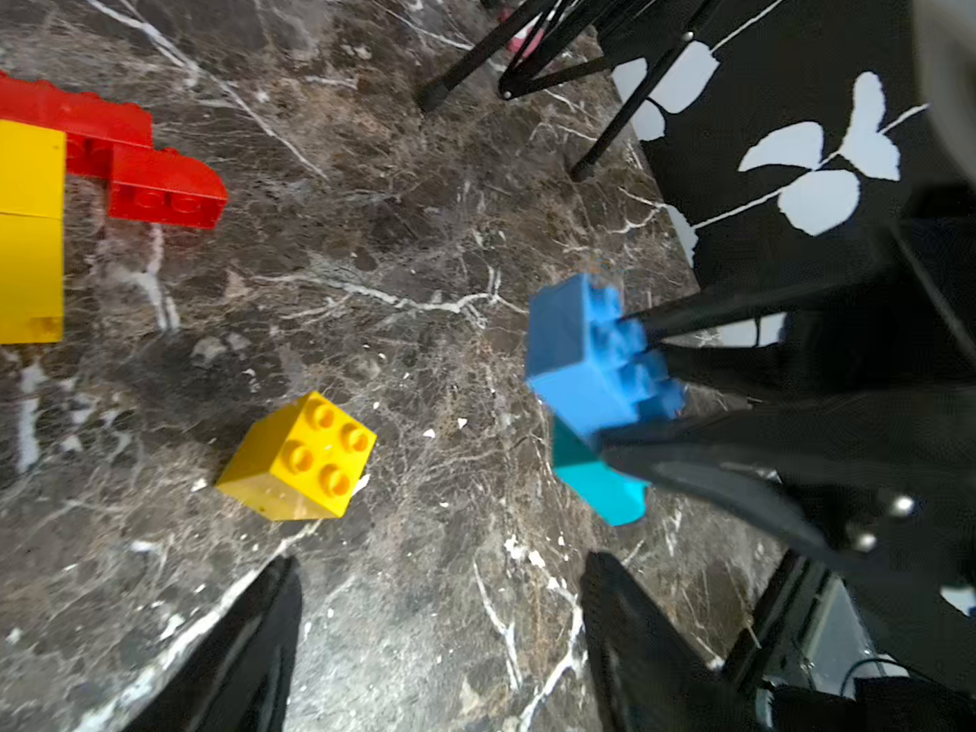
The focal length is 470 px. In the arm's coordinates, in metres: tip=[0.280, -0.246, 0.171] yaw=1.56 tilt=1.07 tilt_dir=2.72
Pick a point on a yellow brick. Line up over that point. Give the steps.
Yellow brick: pixel (291, 473)
Where the gripper would land: (227, 567)
Gap right in the picture ≈ -0.004 m
Gap up in the picture ≈ 0.027 m
Picture right, in the arm's axes = (cos(yaw), sin(yaw)) = (cos(1.56), sin(1.56)) = (0.011, 1.000)
Picture up, in the arm's axes = (-sin(yaw), cos(yaw)) = (-1.000, 0.011)
Move = gap right · picture right + gap up · picture up = -0.004 · (0.011, 1.000) + 0.027 · (-1.000, 0.011) = (-0.027, -0.004) m
Goal = tip + move = (0.280, -0.246) + (-0.027, -0.004) = (0.253, -0.250) m
Distance to move = √((-0.027)² + (-0.004)²) = 0.027 m
Lined up already (within 0.02 m)? 0.027 ≥ 0.02, so no
